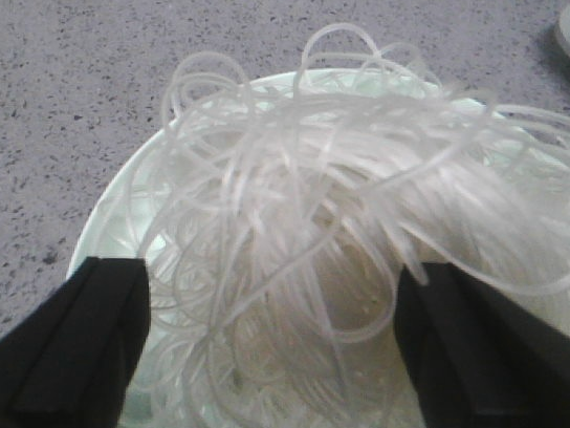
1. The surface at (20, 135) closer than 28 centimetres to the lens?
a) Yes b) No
a
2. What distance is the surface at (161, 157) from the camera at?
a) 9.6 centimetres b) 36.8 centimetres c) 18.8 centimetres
c
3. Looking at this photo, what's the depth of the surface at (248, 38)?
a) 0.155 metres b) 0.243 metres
b
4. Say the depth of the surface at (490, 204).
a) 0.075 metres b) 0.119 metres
b
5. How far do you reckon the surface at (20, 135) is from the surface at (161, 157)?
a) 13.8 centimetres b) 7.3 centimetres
b
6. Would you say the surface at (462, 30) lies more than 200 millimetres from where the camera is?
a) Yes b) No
a
